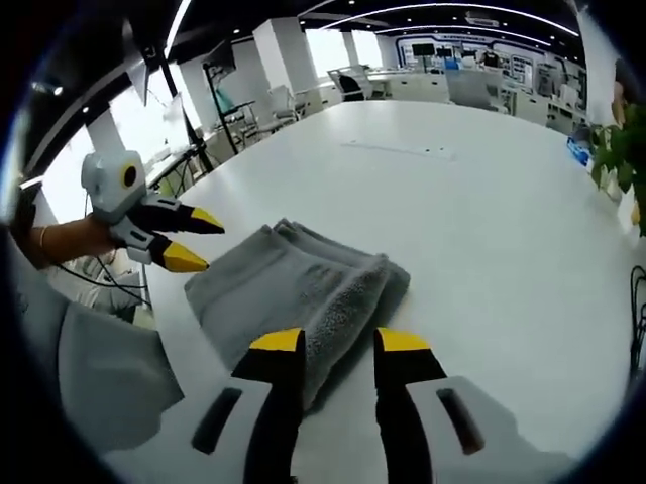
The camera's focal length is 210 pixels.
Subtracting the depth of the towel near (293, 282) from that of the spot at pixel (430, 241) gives 34 millimetres.
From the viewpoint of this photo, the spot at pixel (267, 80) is 3548 millimetres away.
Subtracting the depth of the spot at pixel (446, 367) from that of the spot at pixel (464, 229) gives 99 millimetres.
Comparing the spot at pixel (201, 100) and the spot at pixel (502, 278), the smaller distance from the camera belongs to the spot at pixel (502, 278).
